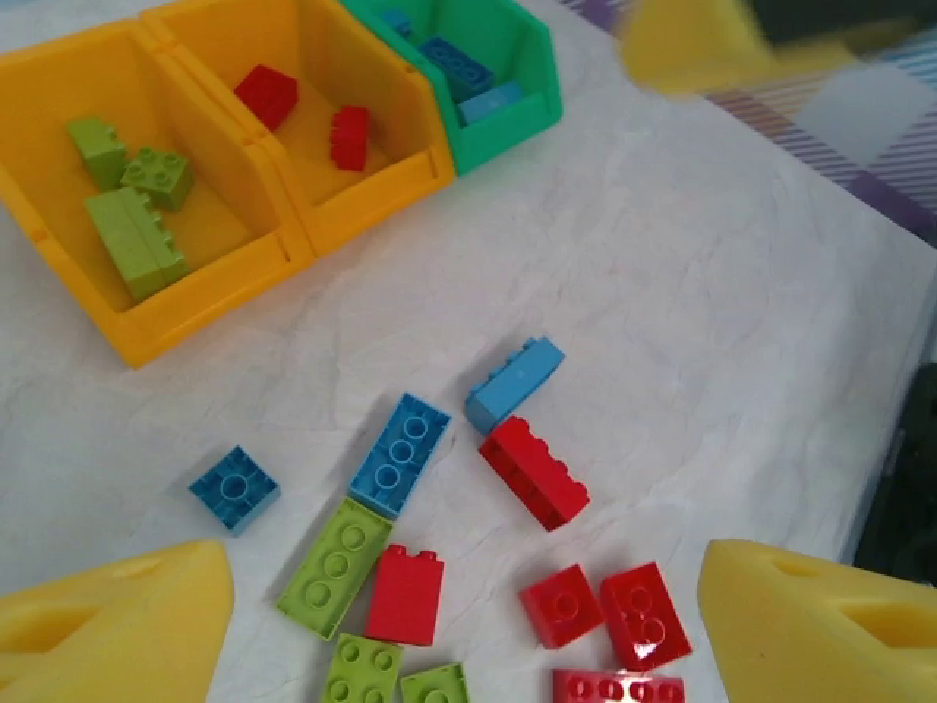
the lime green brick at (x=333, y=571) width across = 3 cm
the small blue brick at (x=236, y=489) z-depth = 29 cm
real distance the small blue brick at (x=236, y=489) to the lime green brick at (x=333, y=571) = 6 cm
